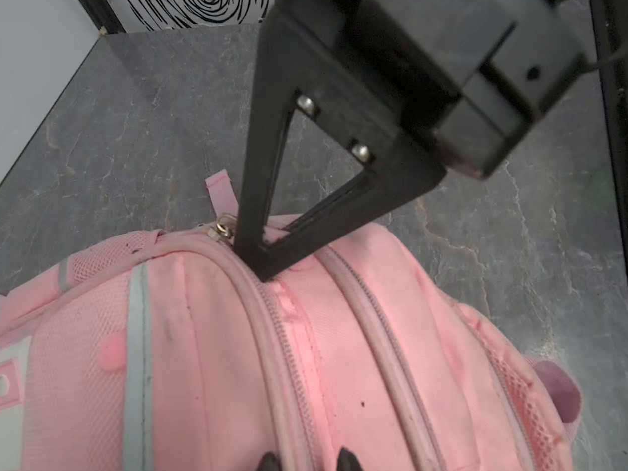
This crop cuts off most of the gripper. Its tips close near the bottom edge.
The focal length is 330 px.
Along the gripper's pointing direction, how far is the fingertip plane from the bag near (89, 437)? Answer in a sentence.
The forward distance from the fingertips along the approach axis to the bag is 3.2 cm.
Verify: TCP axis passes within 4 cm of the bag.
no
